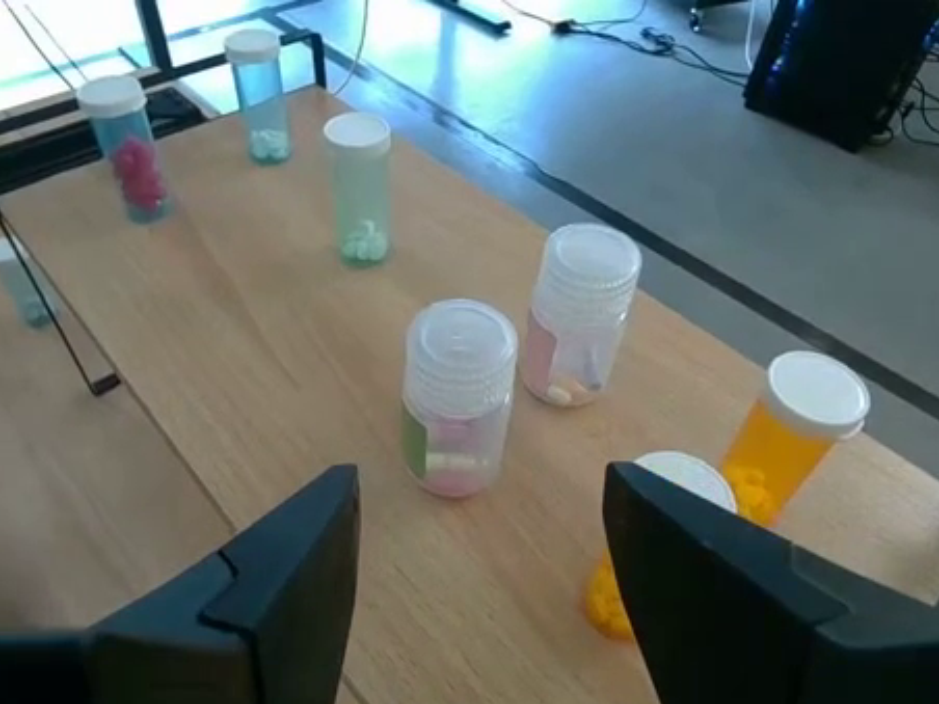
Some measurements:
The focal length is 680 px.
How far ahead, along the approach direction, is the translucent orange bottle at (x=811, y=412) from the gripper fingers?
Estimated 6.6 centimeters.
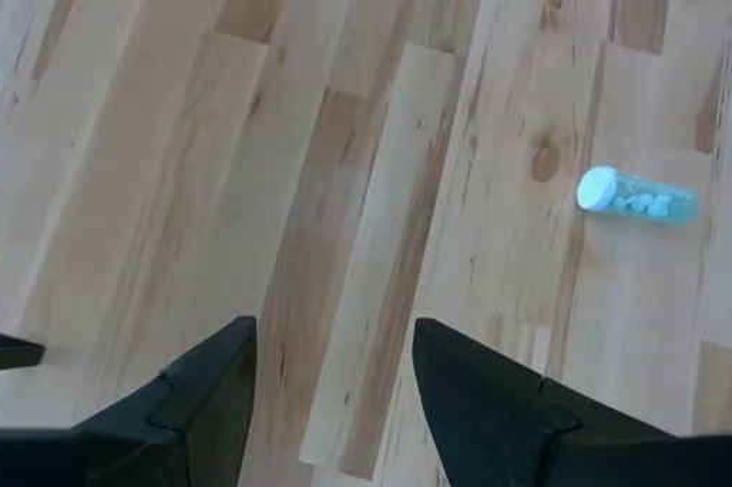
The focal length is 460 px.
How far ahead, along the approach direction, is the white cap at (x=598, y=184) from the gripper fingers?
Estimated 18.5 centimeters.
